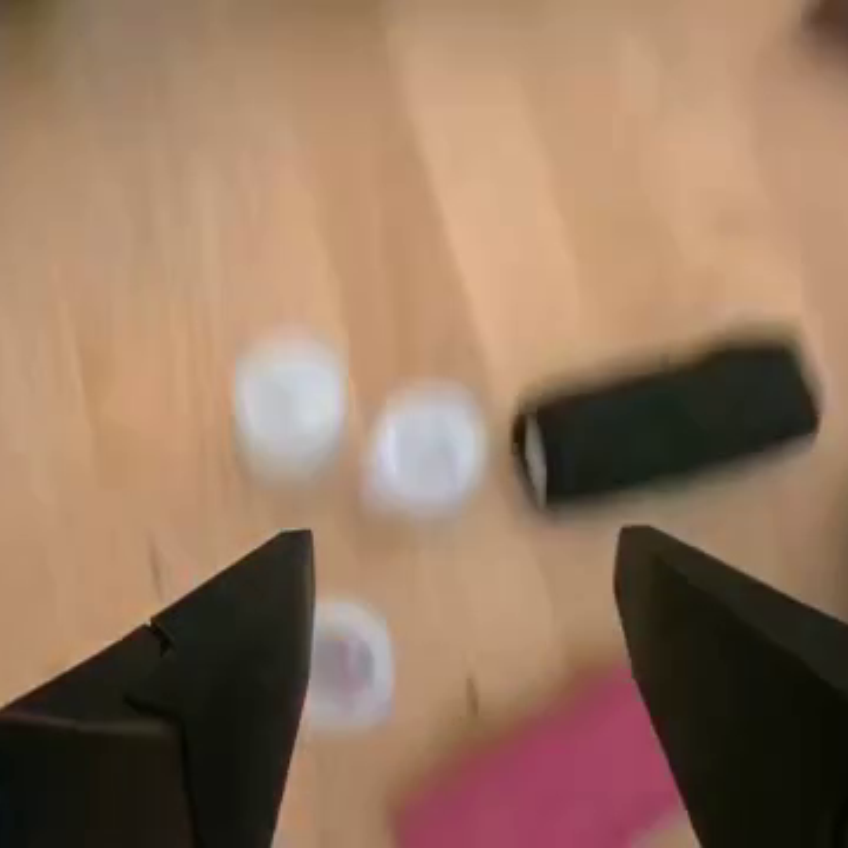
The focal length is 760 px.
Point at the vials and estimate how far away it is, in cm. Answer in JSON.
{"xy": [425, 448], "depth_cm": 26.7}
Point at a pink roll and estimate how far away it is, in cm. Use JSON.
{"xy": [550, 766], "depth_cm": 23.7}
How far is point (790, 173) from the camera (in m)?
0.33
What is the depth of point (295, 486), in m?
0.26
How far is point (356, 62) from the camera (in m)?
0.31
